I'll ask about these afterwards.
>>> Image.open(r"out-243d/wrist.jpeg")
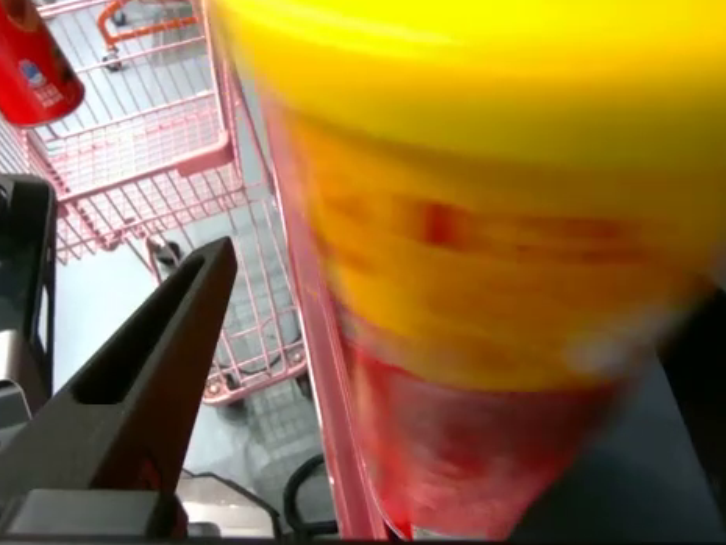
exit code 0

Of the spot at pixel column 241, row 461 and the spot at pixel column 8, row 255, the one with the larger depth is the spot at pixel column 241, row 461.
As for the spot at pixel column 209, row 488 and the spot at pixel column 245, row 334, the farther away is the spot at pixel column 245, row 334.
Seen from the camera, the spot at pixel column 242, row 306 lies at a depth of 139.4 centimetres.
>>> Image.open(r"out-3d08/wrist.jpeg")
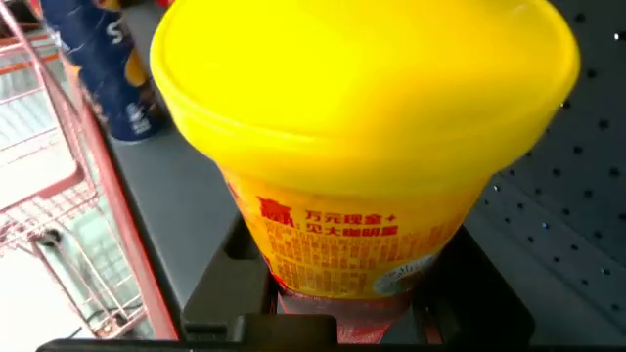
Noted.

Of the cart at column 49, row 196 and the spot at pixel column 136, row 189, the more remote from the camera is the cart at column 49, row 196.
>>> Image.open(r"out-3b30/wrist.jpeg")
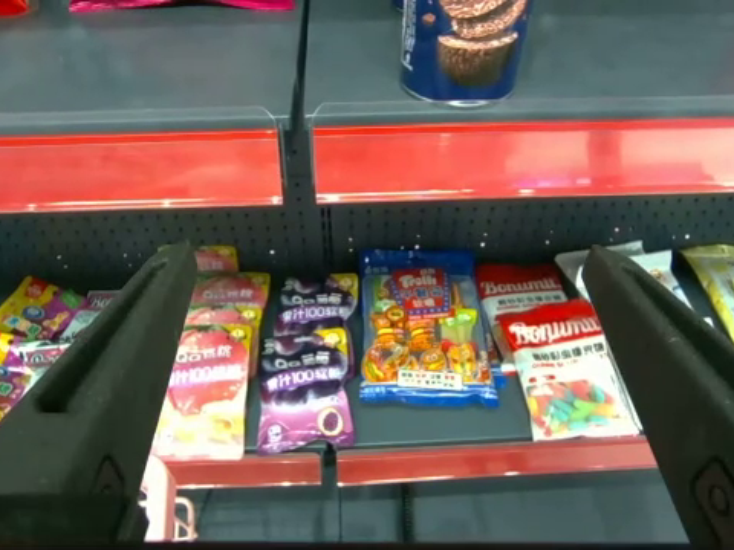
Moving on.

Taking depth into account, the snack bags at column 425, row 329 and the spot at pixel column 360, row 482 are 20.0 centimetres apart.
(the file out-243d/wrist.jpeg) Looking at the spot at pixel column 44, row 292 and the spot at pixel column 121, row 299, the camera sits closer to the spot at pixel column 44, row 292.
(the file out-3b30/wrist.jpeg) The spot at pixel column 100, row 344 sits 8.7 centimetres from the camera.
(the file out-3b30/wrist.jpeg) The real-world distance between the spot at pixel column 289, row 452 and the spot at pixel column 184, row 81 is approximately 40.8 centimetres.
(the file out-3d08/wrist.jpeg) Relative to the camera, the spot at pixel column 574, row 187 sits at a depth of 25.3 centimetres.
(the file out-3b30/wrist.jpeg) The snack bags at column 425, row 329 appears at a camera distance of 63.1 centimetres.
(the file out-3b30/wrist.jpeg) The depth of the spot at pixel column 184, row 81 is 28.6 centimetres.
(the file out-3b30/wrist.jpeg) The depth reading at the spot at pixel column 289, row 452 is 54.8 centimetres.
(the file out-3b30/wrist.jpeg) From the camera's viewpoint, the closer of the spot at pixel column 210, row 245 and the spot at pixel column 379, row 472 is the spot at pixel column 379, row 472.
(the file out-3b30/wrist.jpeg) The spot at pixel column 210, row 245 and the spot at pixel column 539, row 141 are 54.6 centimetres apart.
